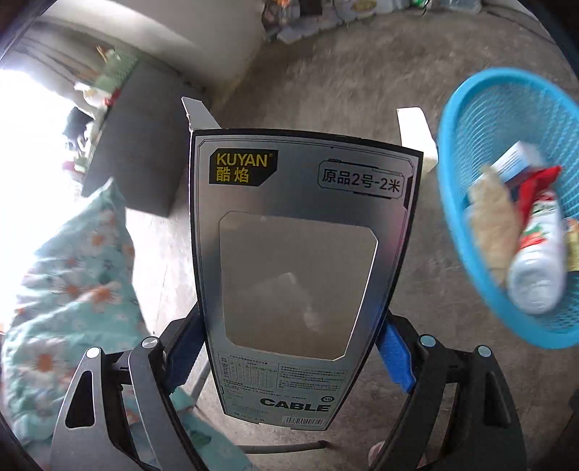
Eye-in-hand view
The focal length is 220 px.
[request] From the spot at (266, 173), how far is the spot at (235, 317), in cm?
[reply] 6.0 cm.
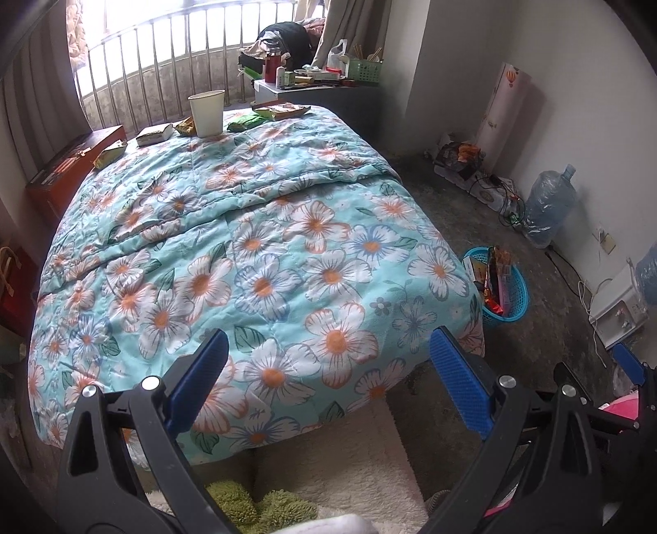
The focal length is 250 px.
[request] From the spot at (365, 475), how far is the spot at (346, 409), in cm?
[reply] 9.3 cm.
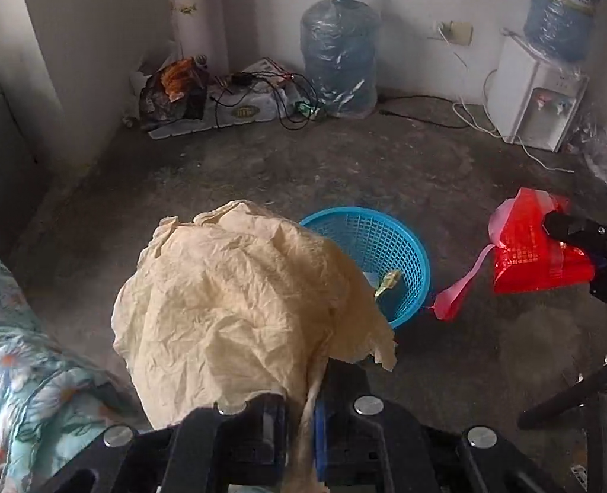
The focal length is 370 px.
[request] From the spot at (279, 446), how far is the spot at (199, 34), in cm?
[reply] 131.6 cm.
